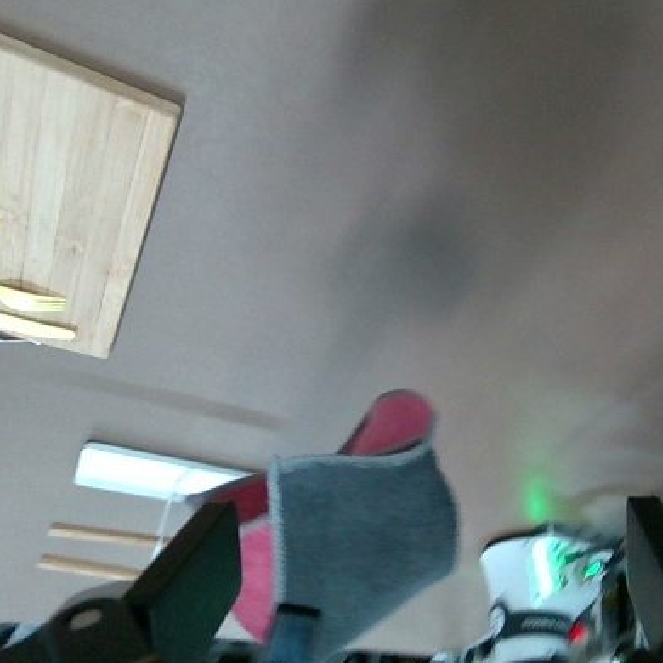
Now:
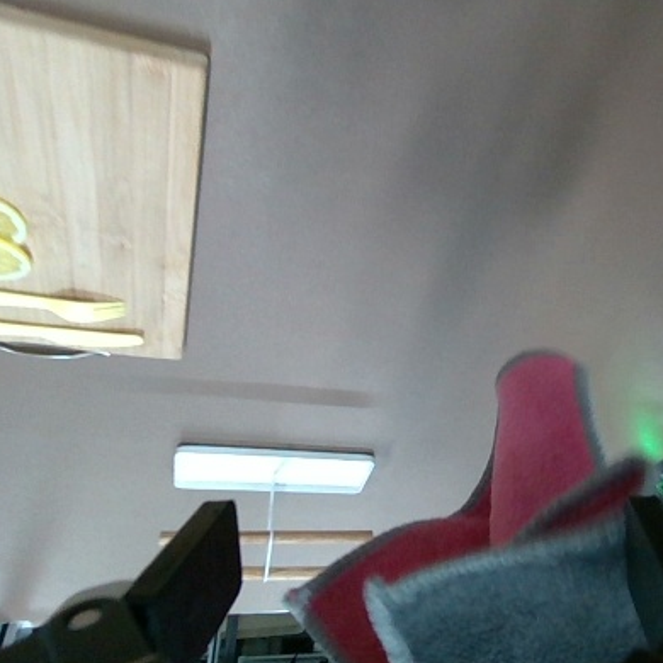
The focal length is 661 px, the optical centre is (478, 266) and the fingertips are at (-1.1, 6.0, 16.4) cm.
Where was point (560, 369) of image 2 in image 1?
[417, 410]
